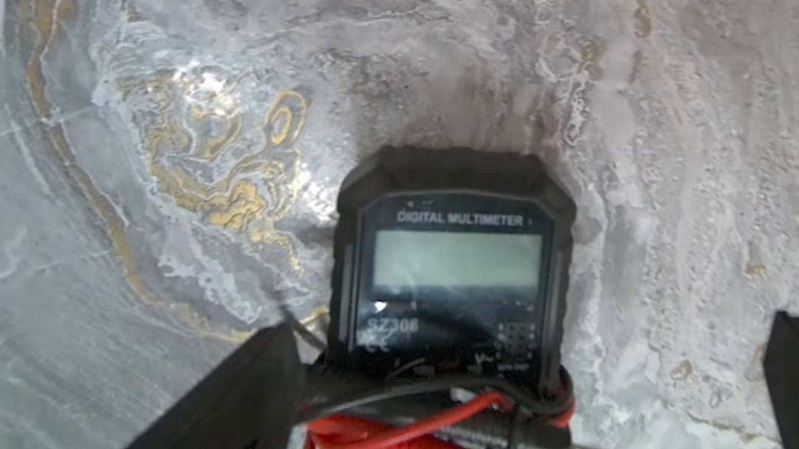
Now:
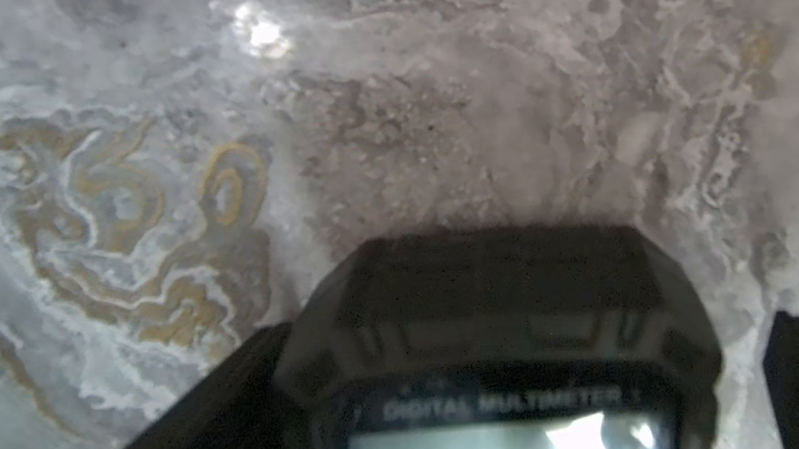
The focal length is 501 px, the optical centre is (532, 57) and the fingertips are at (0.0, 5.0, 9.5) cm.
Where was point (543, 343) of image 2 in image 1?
[484, 187]
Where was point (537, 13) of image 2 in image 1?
[469, 23]
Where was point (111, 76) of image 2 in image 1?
[226, 46]
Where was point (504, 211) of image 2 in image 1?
[447, 142]
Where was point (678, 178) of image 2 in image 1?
[550, 126]
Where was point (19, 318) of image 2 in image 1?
[132, 203]
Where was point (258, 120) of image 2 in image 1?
[306, 77]
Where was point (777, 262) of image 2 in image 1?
[612, 185]
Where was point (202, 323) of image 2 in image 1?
[251, 213]
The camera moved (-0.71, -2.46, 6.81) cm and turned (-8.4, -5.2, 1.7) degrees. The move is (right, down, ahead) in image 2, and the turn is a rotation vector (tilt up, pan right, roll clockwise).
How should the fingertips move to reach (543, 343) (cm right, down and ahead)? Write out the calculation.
Match in image 1: (484, 187)
Lens distortion: small
Corrected for the turn = (484, 187) rotated by (8.4, 5.2, -1.7) degrees = (533, 111)
Shift in y = 111 − 343 = -232 px
Pixels from centre = 111 − 57 = 54 px
Depth = (focal length × move down − pixels from centre × move ahead) ÷ shift = (501 × (-2.46) − 54 × 6.81) ÷ (-232) = (-1232.46 − 367.74) ÷ (-232) = -1600.2 ÷ (-232) = 6.9 cm
Right of the camera ≈ 0.2 cm
Down from the camera ≈ 3.7 cm
Offset = (right, down, depth) − fingertips = (0.2, 3.7, 6.9) − (0.0, 5.0, 9.5) = (0.2, -1.3, -2.6) cm
If I closed now, would that point be between the fingertips? no
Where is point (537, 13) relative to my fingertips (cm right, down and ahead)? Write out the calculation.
Match in image 1: (469, 23)
Lens distortion: small
Corrected for the turn = (469, 23) rotated by (8.4, 5.2, -1.7) degrees = (512, -50)
Shift in y = -50 − 13 = -63 px
Pixels from centre = -50 − 57 = -107 px
Depth = (focal length × move down − pixels from centre × move ahead) ÷ shift = (501 × (-2.46) − (-107) × 6.81) ÷ (-63) = (-1232.46 − (-728.67)) ÷ (-63) = -503.79 ÷ (-63) = 8.0 cm
Right of the camera = (x − centre x) × depth ÷ focal length = (537 − 532) × 8.0 ÷ 501 = 0.1 cm
Down from the camera = (y − centre y) × depth ÷ focal length = (13 − 57) × 8.0 ÷ 501 = -0.7 cm
Offset = (right, down, depth) − fingertips = (0.1, -0.7, 8.0) − (0.0, 5.0, 9.5) = (0.1, -5.7, -1.5) cm
If I closed now, would that point be between the fingertips? no
